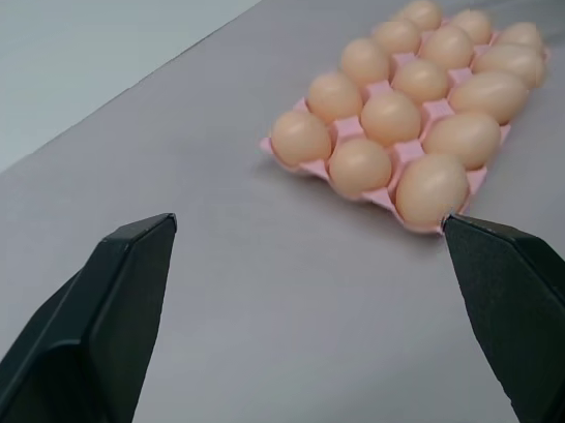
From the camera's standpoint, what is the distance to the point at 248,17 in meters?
0.44

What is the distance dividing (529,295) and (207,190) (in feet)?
0.78

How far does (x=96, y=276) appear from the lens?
0.07m

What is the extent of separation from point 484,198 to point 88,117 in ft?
1.05

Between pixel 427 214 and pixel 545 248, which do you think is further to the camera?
pixel 427 214

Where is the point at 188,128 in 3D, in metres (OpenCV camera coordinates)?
(-0.076, -0.067, 0.329)

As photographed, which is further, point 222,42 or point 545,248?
point 222,42

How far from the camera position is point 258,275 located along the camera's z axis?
0.24m

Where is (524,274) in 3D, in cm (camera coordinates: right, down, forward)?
(4.3, 1.1, 7.4)

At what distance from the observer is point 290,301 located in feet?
0.76

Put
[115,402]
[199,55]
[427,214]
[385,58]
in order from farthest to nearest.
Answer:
[199,55] > [385,58] > [427,214] > [115,402]

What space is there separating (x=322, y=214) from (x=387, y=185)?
4.6 cm

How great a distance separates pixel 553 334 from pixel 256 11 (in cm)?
45.6

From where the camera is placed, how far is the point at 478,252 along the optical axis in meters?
0.09

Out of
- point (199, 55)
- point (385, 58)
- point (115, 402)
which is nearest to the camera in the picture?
point (115, 402)

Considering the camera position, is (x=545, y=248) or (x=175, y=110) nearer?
(x=545, y=248)

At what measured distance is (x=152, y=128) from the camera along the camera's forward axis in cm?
33.1

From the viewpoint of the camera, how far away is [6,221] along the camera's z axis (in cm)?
27.8

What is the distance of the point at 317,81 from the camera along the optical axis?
28.5 centimetres

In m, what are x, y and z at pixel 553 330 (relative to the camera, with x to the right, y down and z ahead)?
(0.043, 0.019, 0.066)

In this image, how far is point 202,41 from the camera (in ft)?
1.35

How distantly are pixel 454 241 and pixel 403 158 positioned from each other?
166mm

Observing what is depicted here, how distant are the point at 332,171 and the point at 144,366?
190 millimetres
